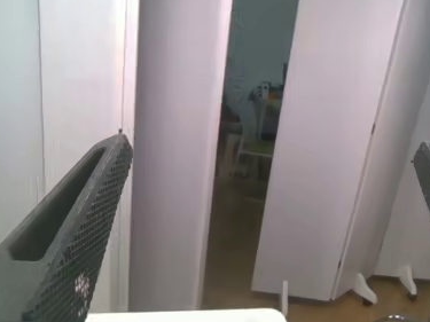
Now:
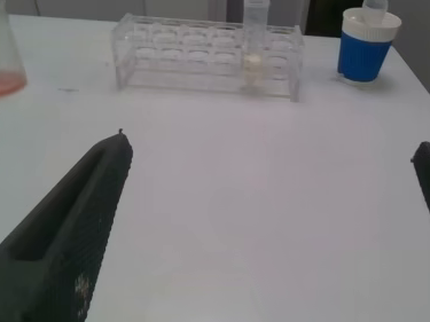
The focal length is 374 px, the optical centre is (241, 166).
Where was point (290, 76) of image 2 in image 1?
out of view
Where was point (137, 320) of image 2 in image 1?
out of view
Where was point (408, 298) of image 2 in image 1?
out of view
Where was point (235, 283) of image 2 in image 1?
out of view
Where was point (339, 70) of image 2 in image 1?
out of view
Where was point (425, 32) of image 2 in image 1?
[314, 224]
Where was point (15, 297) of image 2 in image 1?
on the gripper
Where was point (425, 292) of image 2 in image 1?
out of view
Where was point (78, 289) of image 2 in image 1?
on the gripper
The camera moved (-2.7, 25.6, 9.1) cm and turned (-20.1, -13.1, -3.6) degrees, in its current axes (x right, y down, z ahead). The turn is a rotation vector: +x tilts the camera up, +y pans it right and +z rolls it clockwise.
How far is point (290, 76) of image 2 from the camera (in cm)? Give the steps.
Same point in image 1: out of view, so can't triangulate
Depth by eye ≈ 49.9 cm
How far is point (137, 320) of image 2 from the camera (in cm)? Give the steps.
Same point in image 1: out of view, so can't triangulate
Depth by eye ≈ 25.5 cm
